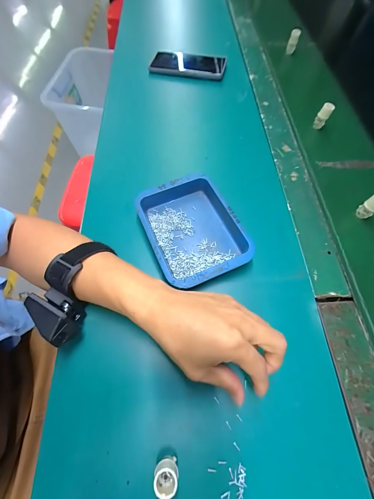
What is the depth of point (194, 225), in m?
0.304
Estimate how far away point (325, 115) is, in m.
0.426
